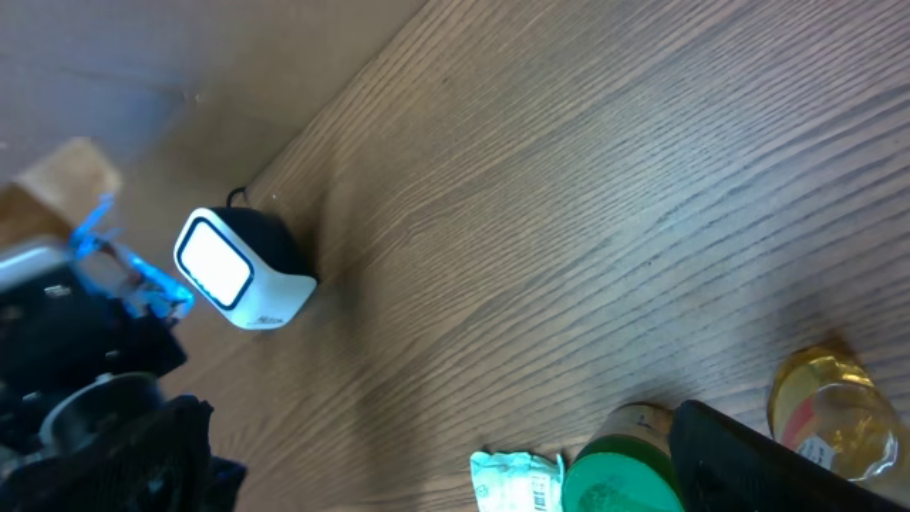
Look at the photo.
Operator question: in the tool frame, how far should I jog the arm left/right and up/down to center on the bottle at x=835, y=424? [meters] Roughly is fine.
right 0.17 m / down 0.08 m

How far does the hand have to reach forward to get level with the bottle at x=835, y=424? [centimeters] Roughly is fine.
roughly 8 cm

